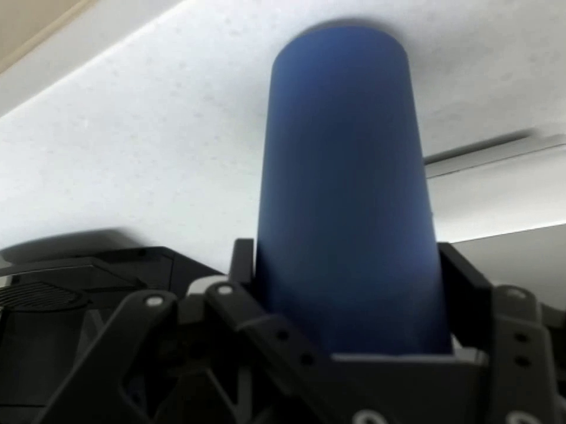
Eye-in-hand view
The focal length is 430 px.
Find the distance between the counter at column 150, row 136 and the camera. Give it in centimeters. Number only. 24.2
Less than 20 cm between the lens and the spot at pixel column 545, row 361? yes
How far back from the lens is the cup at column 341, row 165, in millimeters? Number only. 136
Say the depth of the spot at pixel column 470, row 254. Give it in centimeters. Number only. 31.2
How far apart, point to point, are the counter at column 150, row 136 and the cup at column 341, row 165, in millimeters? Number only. 143
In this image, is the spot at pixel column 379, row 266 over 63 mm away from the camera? yes
